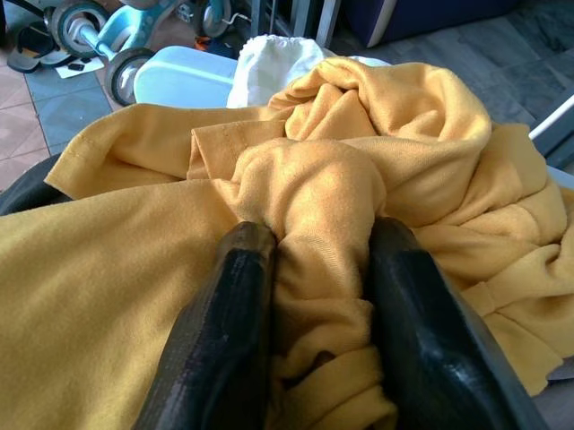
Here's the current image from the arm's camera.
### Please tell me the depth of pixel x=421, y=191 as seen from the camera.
Depth: 10.4 centimeters.

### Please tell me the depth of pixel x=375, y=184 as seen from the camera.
Depth: 9.2 centimeters.

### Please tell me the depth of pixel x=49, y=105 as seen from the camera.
Depth: 105.2 centimeters.

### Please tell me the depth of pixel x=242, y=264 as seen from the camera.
Depth: 6.9 centimeters.

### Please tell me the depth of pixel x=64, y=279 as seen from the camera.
Depth: 8.3 centimeters.

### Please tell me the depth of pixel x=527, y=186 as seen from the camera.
Depth: 11.0 centimeters.

